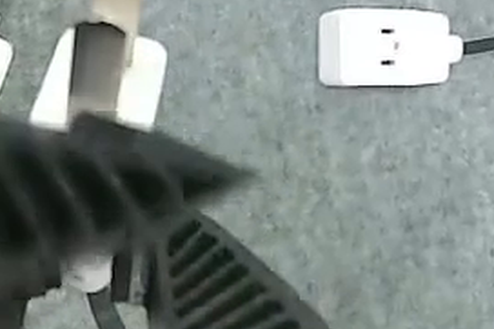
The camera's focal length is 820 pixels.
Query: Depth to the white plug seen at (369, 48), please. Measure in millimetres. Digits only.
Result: 313
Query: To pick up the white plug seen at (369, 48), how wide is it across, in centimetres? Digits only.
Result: 2.9
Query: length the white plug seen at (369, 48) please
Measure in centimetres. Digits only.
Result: 5.9
